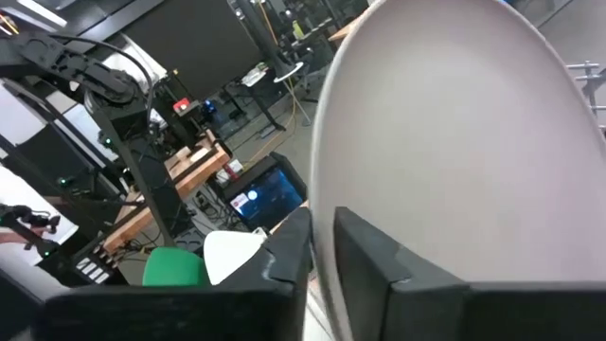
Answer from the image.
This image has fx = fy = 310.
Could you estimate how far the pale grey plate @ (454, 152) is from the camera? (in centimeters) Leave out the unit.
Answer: 15.8
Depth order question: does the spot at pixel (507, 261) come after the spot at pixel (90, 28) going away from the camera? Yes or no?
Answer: No.
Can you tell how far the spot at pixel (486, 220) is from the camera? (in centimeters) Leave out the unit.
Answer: 15.8
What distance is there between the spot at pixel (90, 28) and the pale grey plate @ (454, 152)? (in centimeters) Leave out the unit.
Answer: 493.1
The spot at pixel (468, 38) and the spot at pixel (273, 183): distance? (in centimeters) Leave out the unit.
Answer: 190.0
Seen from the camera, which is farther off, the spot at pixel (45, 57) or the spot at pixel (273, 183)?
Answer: spot at pixel (273, 183)
